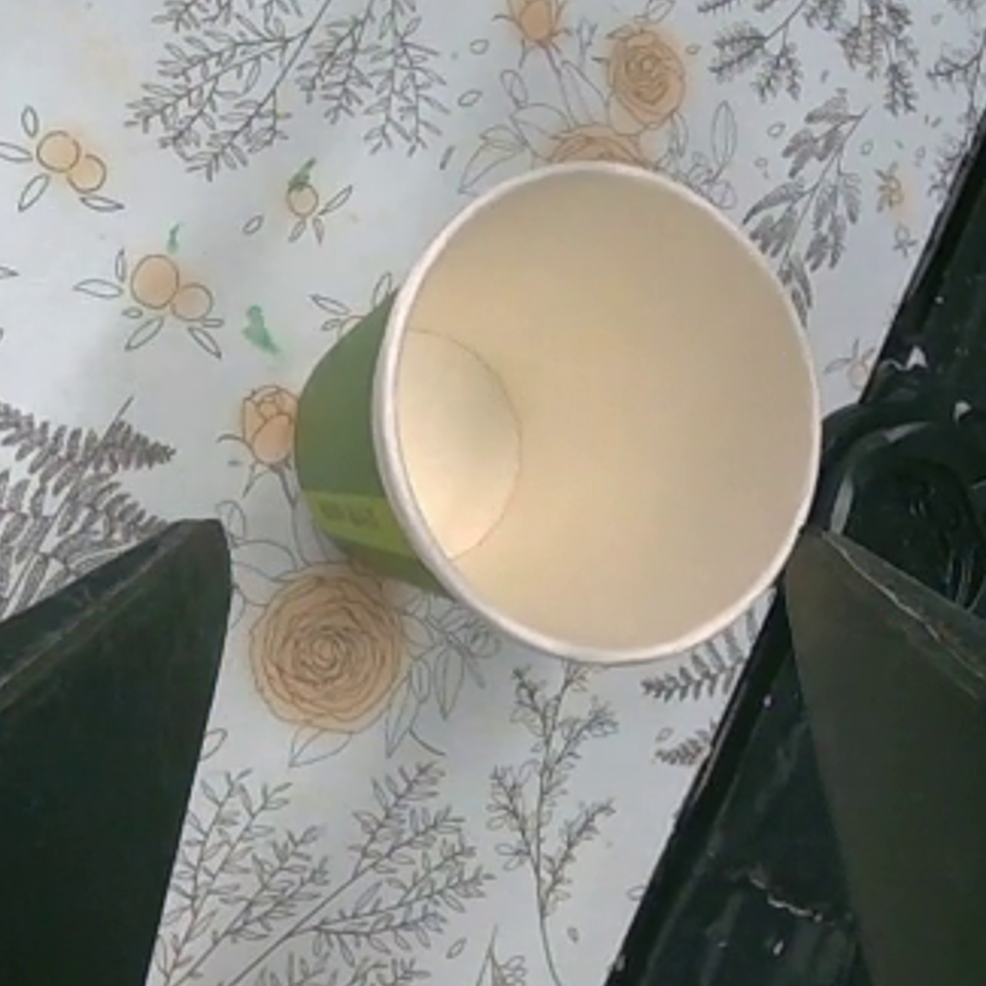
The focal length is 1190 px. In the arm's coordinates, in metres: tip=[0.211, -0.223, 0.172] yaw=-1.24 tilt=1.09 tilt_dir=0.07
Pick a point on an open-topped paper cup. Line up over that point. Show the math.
Open-topped paper cup: at (565, 432)
Spot straight below the gripper: (227, 572)
Offset right in the image ≈ 0.076 m
Offset up in the image ≈ 0.035 m
Image right, in the arm's axes = (cos(yaw), sin(yaw)) = (cos(-1.24), sin(-1.24)) = (0.325, -0.946)
Image up, in the arm's axes = (-sin(yaw), cos(yaw)) = (0.946, 0.325)
Move = offset right × image right + offset up × image up = 0.076 × (0.325, -0.946) + 0.035 × (0.946, 0.325) = (0.058, -0.061) m
Target = tip + move = (0.211, -0.223) + (0.058, -0.061) = (0.269, -0.284) m
Length of the move = √(0.058² + (-0.061)²) = 0.084 m
Lined up to begin with (within 0.02 m)? 0.084 ≥ 0.02, so no
